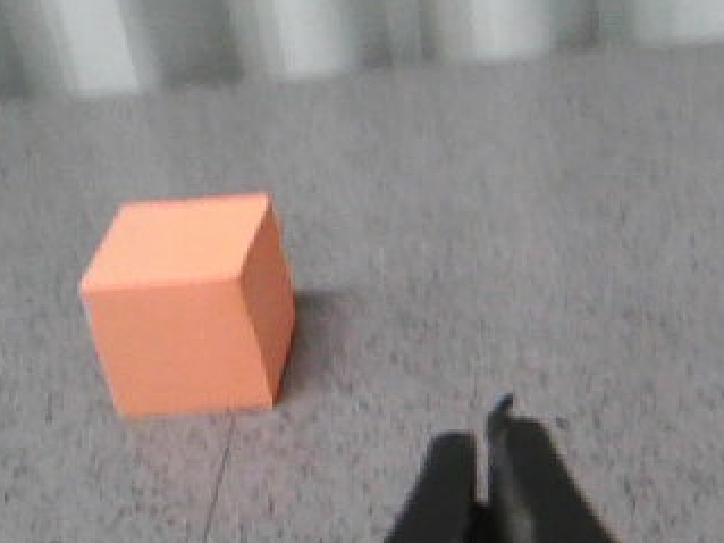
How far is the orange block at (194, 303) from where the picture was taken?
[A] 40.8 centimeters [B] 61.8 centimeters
[A] 40.8 centimeters
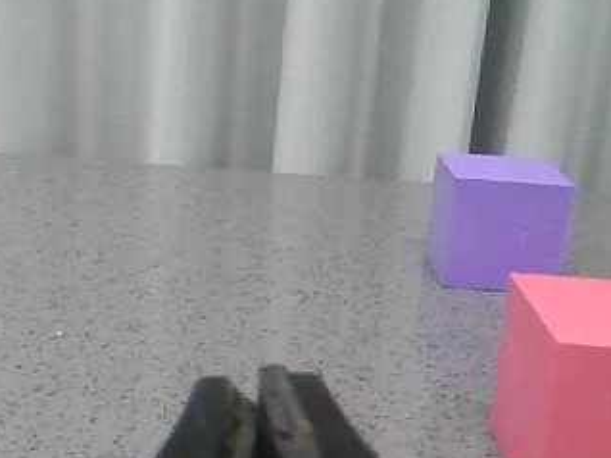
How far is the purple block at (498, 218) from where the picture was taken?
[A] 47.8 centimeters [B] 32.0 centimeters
[A] 47.8 centimeters
